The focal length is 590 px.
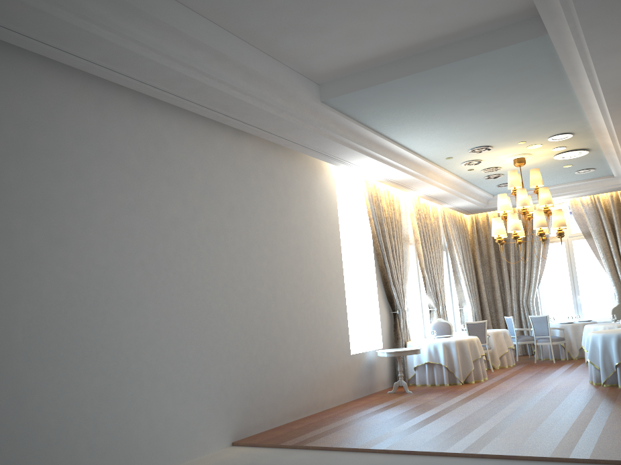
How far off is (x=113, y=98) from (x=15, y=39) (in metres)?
1.38

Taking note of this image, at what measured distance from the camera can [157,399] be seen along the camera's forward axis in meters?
6.39

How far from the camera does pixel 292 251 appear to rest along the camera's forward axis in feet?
30.2

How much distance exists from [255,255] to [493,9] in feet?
14.1

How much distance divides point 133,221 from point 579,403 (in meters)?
6.39

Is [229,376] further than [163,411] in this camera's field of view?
Yes

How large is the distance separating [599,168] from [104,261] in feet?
38.6

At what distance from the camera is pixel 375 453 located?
6.32 metres

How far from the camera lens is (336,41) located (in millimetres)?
6842

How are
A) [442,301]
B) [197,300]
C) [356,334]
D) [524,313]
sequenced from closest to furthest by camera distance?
[197,300]
[356,334]
[442,301]
[524,313]

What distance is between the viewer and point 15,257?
5.20 meters

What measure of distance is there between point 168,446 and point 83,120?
11.8 ft

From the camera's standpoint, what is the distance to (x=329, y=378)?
31.6ft

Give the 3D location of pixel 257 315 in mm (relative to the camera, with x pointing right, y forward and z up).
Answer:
(-736, 8177, -1142)

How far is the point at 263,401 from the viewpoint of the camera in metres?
8.01

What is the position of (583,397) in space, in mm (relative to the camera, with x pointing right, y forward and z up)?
(3943, 8636, -2387)

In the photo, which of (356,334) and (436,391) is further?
(356,334)

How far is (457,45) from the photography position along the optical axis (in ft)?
23.4

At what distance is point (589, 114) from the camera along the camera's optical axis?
9441 mm

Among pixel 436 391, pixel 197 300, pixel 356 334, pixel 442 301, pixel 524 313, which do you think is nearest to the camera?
pixel 197 300

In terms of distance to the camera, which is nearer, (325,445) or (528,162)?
(325,445)

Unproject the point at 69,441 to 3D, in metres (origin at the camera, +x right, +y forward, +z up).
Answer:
(-2.21, 5.40, -1.91)

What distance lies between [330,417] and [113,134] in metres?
4.98
